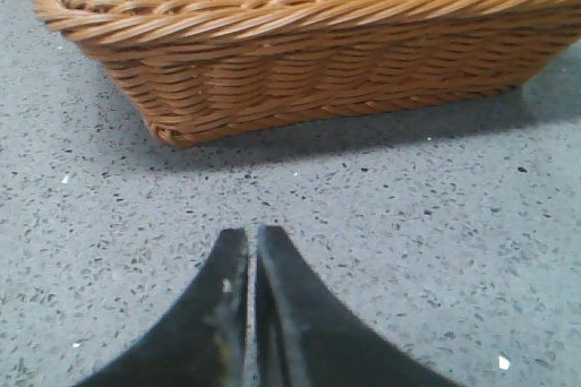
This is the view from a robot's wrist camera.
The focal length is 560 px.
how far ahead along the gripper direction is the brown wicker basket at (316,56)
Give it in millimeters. roughly 89mm
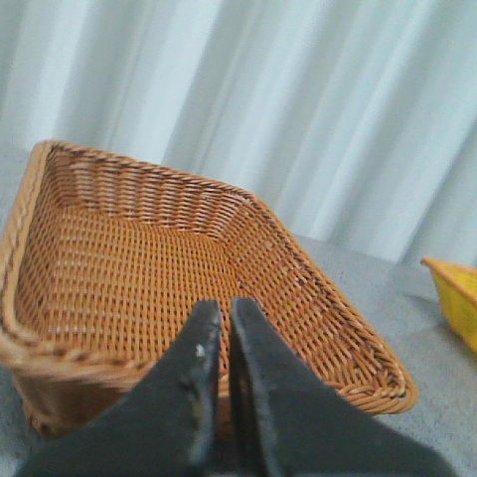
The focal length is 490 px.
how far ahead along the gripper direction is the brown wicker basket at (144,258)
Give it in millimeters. roughly 291mm
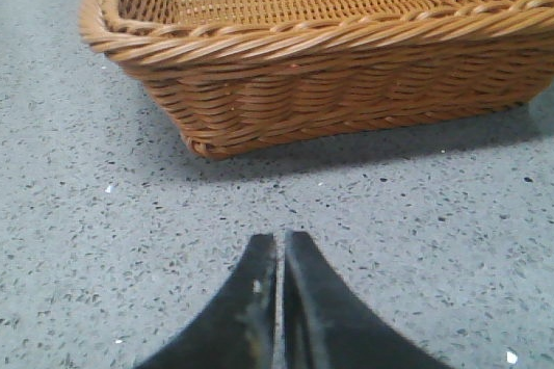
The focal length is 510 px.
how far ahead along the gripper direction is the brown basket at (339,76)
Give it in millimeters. roughly 89mm
